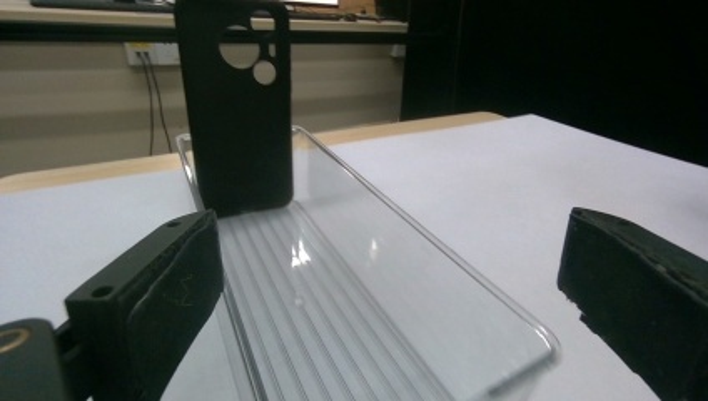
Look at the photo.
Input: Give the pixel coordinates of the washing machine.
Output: no washing machine in this image
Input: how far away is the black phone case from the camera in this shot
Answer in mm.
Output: 275
